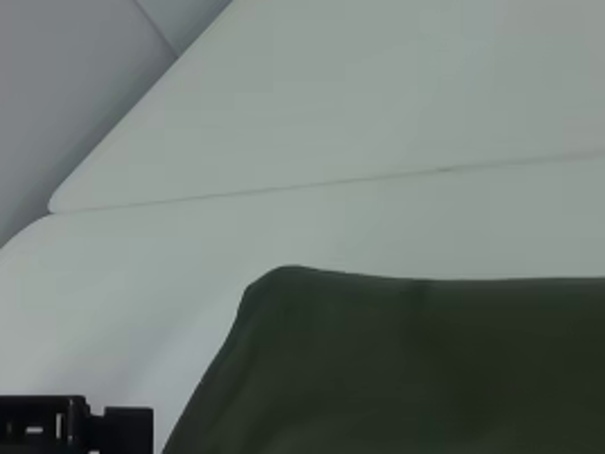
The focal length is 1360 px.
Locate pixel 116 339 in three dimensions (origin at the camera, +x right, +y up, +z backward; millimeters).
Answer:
(-98, -60, -720)

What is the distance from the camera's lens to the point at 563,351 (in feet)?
1.542

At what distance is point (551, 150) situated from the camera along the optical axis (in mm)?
590

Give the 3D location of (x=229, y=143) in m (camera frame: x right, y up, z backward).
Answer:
(-0.046, 0.052, -0.853)

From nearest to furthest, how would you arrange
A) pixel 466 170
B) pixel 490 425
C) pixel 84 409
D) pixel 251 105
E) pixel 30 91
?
pixel 490 425
pixel 84 409
pixel 466 170
pixel 251 105
pixel 30 91

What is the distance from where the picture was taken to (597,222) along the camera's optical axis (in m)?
0.525

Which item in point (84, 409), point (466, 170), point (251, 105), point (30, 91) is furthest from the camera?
point (30, 91)

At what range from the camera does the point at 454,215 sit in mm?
597

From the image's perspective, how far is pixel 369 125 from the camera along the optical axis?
0.737m

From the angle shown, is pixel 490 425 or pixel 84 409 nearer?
pixel 490 425

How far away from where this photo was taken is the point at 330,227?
2.190 ft

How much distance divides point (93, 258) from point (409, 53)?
0.759 ft

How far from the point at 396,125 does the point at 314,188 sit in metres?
0.054

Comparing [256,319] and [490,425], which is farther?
[256,319]

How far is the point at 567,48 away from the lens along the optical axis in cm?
66.0

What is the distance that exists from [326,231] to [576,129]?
13.7cm

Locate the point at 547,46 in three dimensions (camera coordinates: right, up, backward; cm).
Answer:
(12.1, 8.9, -67.7)

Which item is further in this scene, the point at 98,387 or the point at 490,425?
the point at 98,387

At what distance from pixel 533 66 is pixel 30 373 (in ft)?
1.047

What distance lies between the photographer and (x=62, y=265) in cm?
86.5

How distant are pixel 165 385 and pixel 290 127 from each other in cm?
22.2

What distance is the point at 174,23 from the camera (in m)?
1.089

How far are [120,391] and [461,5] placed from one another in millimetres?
304
